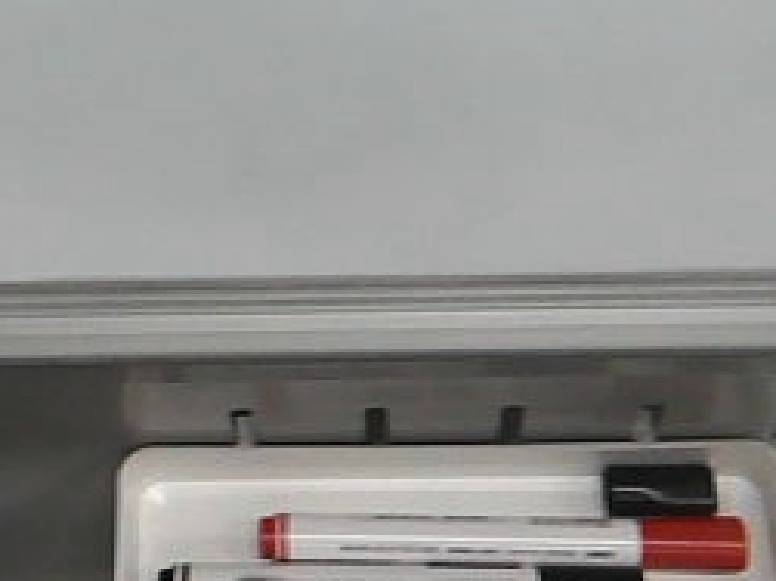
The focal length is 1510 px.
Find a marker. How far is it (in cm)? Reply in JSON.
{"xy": [706, 545], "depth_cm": 43.7}
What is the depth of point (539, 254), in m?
0.320
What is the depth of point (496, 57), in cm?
30.0
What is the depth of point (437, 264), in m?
0.322
